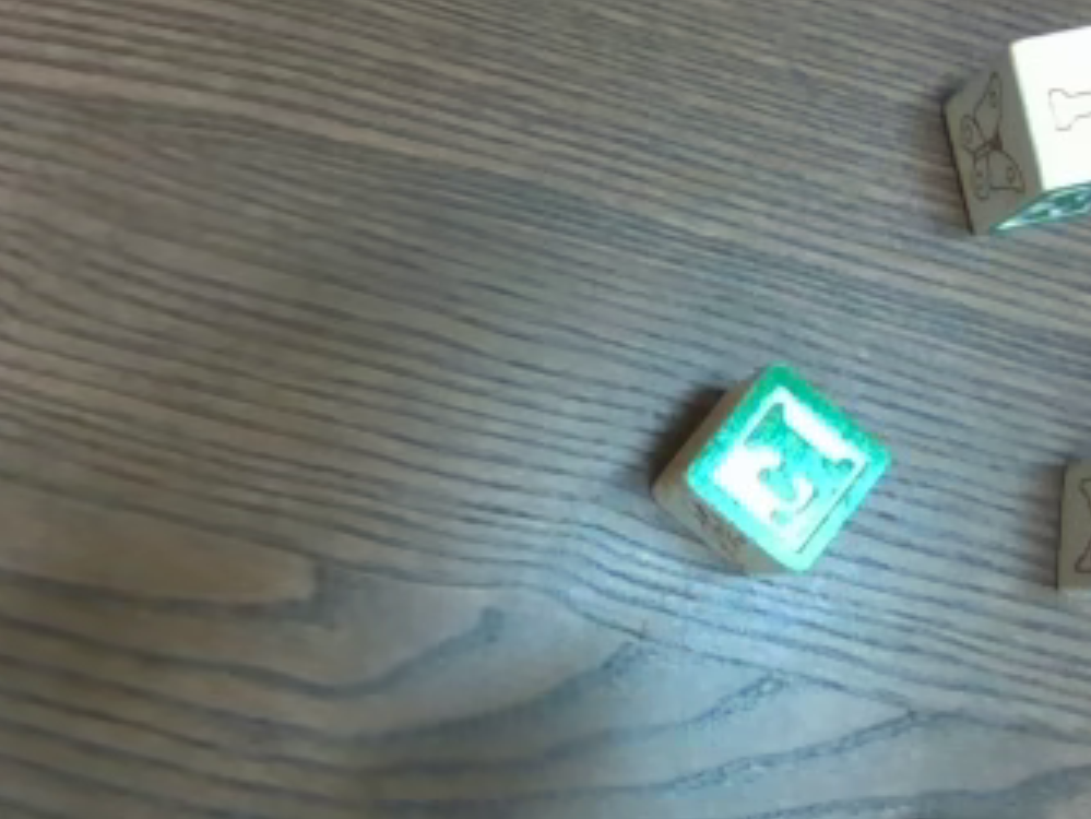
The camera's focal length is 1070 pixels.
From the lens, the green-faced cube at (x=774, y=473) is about 20.2 centimetres away.
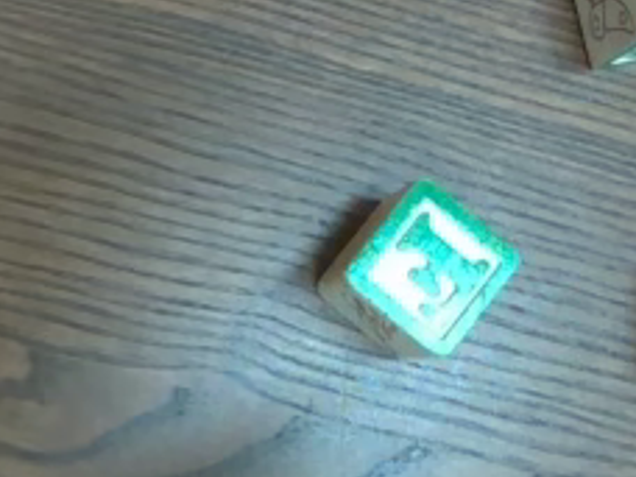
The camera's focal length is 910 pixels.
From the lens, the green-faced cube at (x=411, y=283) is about 20.2 centimetres away.
